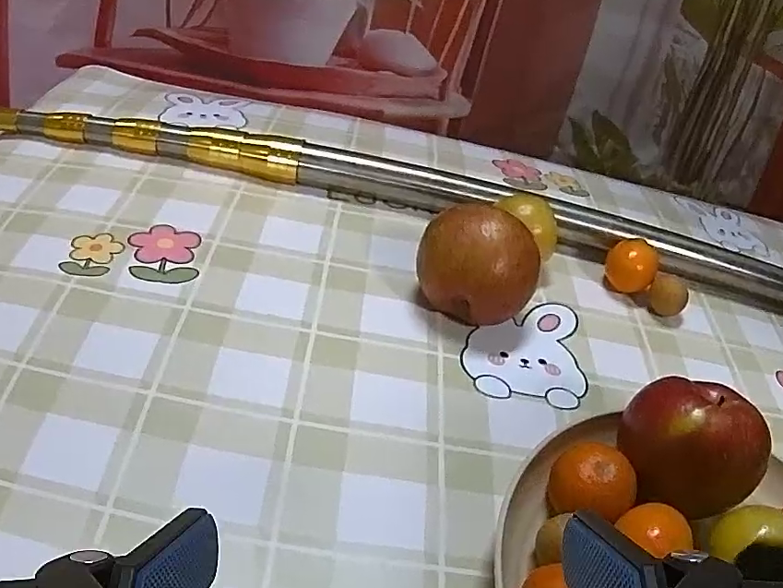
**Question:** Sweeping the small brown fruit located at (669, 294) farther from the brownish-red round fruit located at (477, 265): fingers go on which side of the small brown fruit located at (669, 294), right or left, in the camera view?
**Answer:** Left

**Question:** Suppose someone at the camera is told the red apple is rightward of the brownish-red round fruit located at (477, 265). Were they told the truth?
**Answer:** Yes

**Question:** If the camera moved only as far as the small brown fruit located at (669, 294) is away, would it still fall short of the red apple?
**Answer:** No

